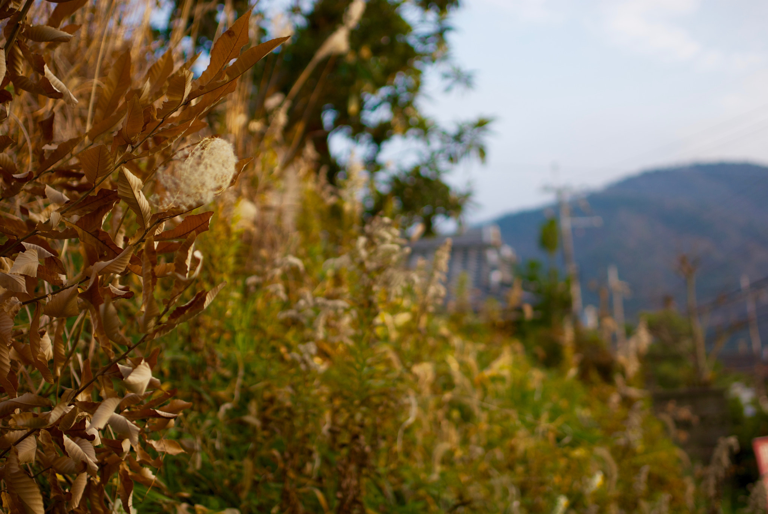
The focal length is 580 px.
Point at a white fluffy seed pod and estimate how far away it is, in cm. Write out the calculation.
Pixel: (200, 174)
Opposite edges: (165, 204), (233, 147)
Apparent span = √((233 - 165)² + (204 - 147)²) = 89 px
True span ≈ 9.6 cm
Depth = focal length · true span / apparent span = 580 · 9.6 / 89 = 62.6 cm
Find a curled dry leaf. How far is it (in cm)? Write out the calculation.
Pixel: (134, 197)
Opposite edges: (121, 167), (147, 227)
Apparent span = √((147 - 121)² + (227 - 167)²) = 65 px
True span ≈ 6.4 cm
Depth = focal length · true span / apparent span = 580 · 6.4 / 65 = 57.1 cm
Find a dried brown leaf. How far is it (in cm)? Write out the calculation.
Pixel: (226, 48)
Opposite edges: (200, 86), (250, 9)
Apparent span = √((250 - 200)² + (86 - 9)²) = 92 px
True span ≈ 9.3 cm
Depth = focal length · true span / apparent span = 580 · 9.3 / 92 = 58.6 cm
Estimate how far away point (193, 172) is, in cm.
62.9
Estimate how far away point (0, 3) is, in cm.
57.7
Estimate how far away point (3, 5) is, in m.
0.577
